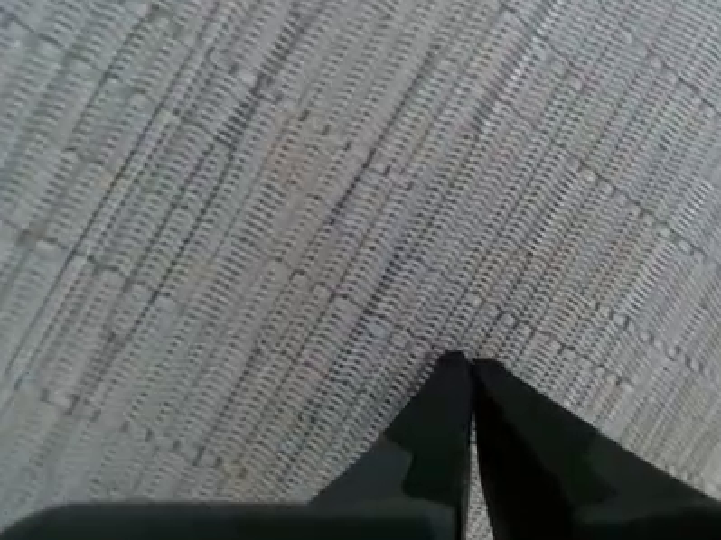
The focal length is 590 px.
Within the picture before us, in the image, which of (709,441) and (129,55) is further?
(709,441)

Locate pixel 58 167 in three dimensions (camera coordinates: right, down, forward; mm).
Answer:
(-45, -15, 93)

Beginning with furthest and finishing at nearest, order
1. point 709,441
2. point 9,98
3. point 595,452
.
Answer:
point 709,441 > point 9,98 > point 595,452

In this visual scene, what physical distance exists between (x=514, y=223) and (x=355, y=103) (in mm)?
35

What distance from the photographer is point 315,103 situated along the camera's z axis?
0.318 ft

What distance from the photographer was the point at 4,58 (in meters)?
0.090

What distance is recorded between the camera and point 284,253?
3.94 inches

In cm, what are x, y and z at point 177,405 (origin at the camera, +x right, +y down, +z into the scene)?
(-3.0, 2.3, 10.1)

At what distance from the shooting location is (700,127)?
0.354ft

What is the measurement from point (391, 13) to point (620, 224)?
0.188ft

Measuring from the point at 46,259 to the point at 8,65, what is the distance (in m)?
0.028

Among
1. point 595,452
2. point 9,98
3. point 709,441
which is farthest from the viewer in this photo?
point 709,441

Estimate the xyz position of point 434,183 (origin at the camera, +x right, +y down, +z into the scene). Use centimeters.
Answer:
(1.3, -1.5, 10.2)

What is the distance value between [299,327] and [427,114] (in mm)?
43

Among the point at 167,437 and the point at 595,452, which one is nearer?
the point at 595,452

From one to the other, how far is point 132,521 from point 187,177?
6.9 cm

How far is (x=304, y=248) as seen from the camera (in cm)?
10.0

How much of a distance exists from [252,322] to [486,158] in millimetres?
50

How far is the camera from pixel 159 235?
0.097m

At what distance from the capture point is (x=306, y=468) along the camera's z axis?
0.353 ft

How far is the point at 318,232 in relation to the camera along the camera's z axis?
3.95 inches

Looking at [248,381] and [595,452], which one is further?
[248,381]

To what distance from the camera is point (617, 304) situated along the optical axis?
0.111m
